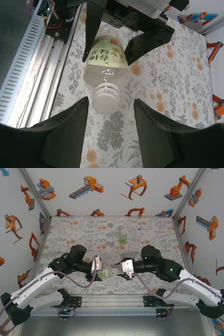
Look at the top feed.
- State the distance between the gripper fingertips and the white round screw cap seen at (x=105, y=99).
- 0.6cm
